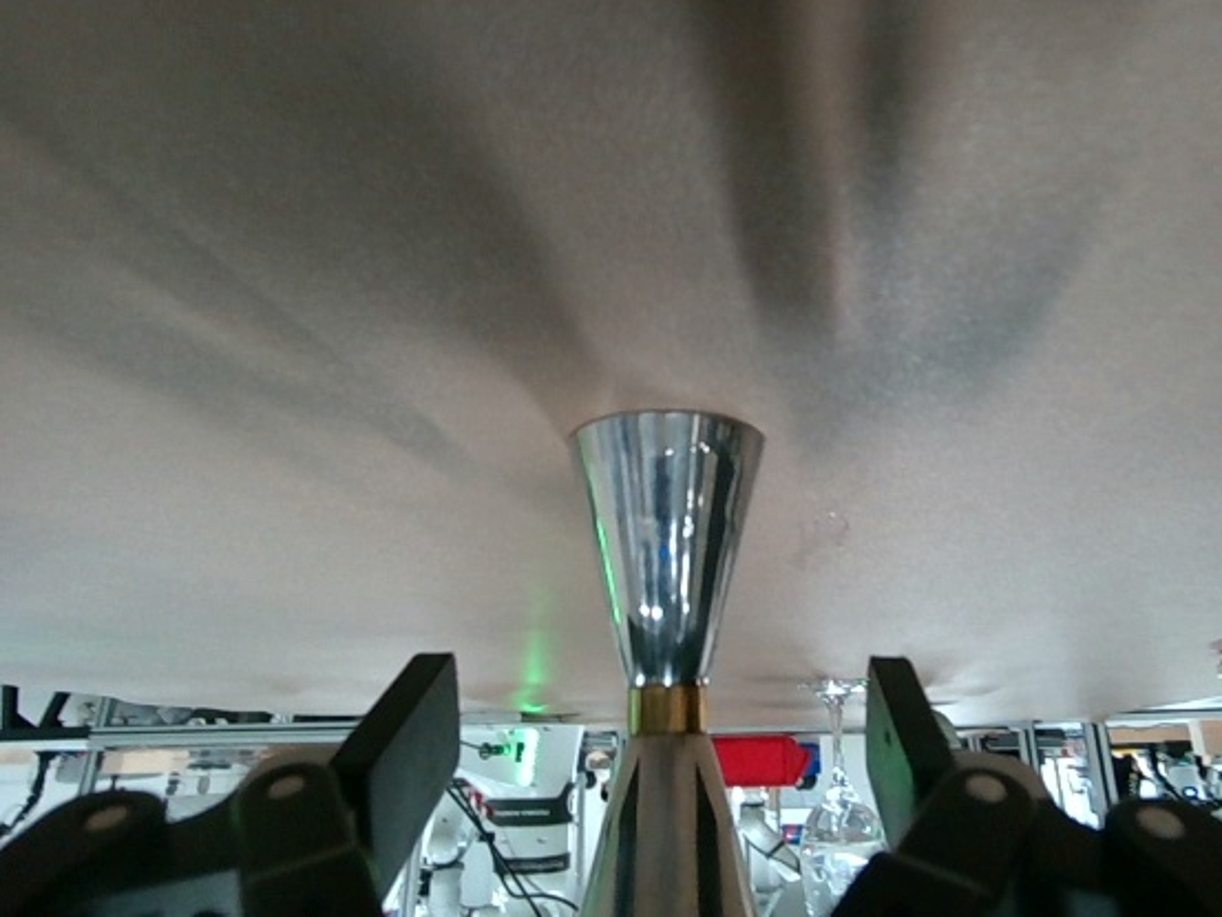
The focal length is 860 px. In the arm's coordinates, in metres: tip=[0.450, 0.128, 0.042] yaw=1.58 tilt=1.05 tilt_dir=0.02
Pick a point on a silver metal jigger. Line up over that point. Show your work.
Silver metal jigger: at (666, 540)
Spot straight below the gripper: (657, 465)
Gap right in the image ≈ 0.002 m
Gap up in the image ≈ 0.015 m (measured parallel to the ground, though from here the point appears below the landing spot)
Image right, in the arm's axes = (cos(yaw), sin(yaw)) = (cos(1.58), sin(1.58)) = (-0.009, 1.000)
Image up, in the arm's axes = (-sin(yaw), cos(yaw)) = (-1.000, -0.009)
Move = gap right × image right + gap up × image up = 0.002 × (-0.009, 1.000) + 0.015 × (-1.000, -0.009) = (-0.015, 0.002) m
Goal = tip + move = (0.450, 0.128) + (-0.015, 0.002) = (0.435, 0.130) m
Distance to move = √((-0.015)² + 0.002²) = 0.015 m
Lined up before the move (within 0.02 m)? 0.015 < 0.02, so yes
